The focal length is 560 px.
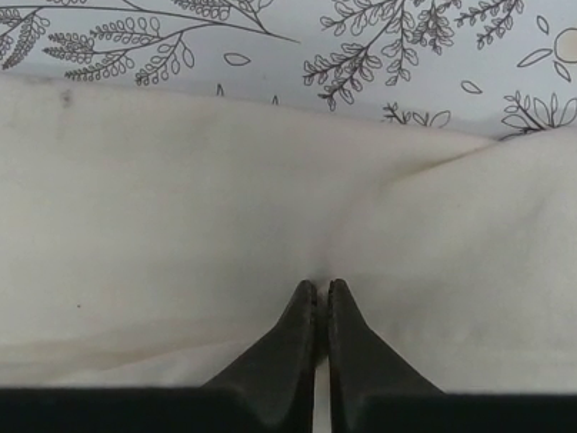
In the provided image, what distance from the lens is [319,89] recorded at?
146 millimetres

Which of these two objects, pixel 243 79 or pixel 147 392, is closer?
pixel 147 392

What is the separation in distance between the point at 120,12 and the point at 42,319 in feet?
0.282

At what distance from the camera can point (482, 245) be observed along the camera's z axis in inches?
5.89

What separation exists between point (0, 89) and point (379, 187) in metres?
0.102

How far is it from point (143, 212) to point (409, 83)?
0.078m

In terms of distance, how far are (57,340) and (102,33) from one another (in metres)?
0.085

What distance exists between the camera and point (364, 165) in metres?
0.148

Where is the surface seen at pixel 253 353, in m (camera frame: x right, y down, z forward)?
(-0.006, 0.023, 0.094)

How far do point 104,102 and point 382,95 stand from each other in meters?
0.072

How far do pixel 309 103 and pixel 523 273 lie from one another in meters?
0.074

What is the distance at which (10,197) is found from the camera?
0.509 ft

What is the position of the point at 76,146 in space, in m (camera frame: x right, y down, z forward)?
(-0.056, -0.019, 0.152)

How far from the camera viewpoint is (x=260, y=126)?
148mm

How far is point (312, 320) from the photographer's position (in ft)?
0.374

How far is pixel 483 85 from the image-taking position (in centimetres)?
14.2

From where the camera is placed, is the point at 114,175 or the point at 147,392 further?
the point at 114,175

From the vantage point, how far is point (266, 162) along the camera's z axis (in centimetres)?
15.0

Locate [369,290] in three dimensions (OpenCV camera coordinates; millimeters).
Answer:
(23, 21, 156)

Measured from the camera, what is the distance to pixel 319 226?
153 millimetres

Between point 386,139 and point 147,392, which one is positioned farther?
point 386,139
